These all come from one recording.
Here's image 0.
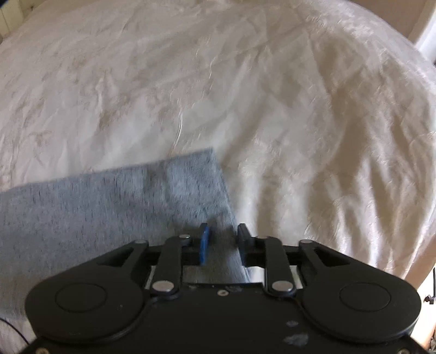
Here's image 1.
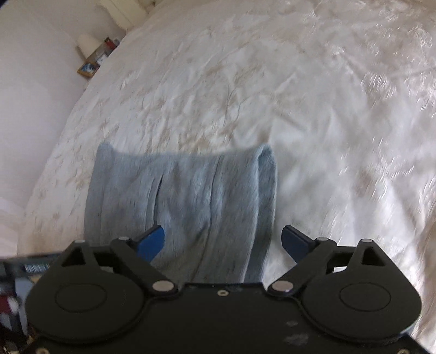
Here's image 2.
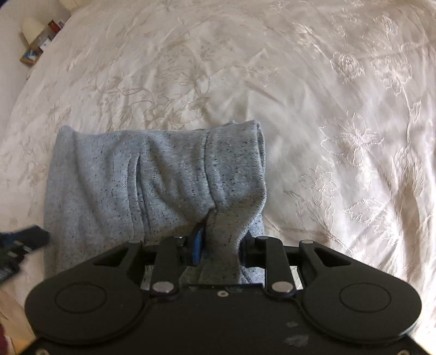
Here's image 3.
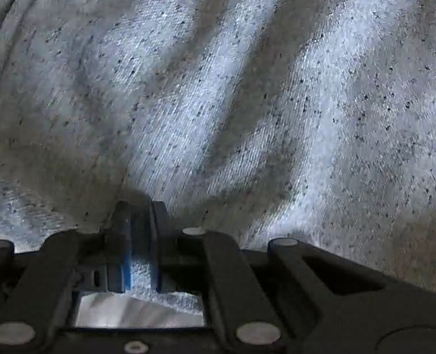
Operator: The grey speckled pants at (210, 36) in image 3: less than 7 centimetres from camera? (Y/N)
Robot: N
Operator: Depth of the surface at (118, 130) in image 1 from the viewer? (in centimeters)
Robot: 34.3 centimetres
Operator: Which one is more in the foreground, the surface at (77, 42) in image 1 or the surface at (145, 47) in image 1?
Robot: the surface at (145, 47) in image 1
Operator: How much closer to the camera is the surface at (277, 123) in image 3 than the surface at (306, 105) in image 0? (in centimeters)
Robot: 3.5 centimetres
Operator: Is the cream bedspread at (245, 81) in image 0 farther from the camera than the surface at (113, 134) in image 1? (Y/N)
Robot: N
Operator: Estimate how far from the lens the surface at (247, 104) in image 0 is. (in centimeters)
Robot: 19.4 centimetres
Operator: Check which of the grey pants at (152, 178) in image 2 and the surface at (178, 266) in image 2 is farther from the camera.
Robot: the grey pants at (152, 178) in image 2
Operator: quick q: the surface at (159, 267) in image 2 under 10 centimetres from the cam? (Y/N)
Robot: Y
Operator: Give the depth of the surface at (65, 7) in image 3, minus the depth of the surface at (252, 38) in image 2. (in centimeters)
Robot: -3.6 centimetres
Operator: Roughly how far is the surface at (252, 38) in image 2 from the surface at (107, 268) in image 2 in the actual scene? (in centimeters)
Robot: 26.4 centimetres
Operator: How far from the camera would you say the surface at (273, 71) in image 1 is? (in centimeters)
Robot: 23.3 centimetres
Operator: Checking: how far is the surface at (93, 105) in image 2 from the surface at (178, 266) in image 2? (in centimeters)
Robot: 28.7 centimetres
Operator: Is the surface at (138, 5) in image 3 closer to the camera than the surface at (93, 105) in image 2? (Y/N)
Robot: Y
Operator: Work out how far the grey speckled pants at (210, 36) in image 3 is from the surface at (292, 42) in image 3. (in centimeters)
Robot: 3.3 centimetres
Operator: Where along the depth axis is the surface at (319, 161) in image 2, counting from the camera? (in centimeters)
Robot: 15.3 centimetres
